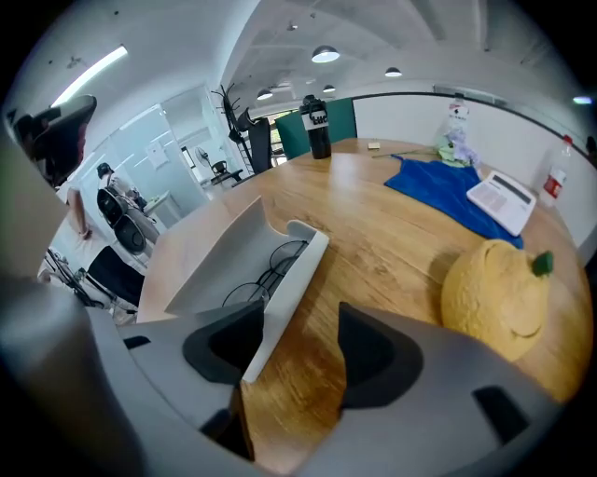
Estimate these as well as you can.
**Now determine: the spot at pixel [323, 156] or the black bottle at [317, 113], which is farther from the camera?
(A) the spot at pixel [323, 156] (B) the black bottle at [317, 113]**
A

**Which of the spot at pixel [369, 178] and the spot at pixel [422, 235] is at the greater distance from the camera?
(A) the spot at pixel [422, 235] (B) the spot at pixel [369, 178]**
B

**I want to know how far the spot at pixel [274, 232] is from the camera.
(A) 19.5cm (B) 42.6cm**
A

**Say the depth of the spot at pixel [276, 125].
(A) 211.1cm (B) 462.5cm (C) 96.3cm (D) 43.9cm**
C

